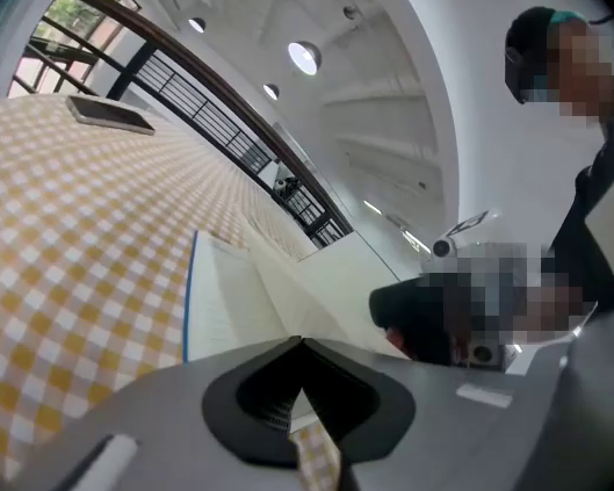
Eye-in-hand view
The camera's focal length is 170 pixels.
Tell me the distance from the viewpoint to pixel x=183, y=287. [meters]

Maybe 0.13 meters.

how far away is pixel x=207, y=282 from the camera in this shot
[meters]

0.15 meters, roughly.

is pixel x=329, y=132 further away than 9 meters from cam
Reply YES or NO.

NO.

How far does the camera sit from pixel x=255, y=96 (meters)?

About 5.10 meters.

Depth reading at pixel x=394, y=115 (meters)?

Roughly 3.40 meters from the viewpoint.

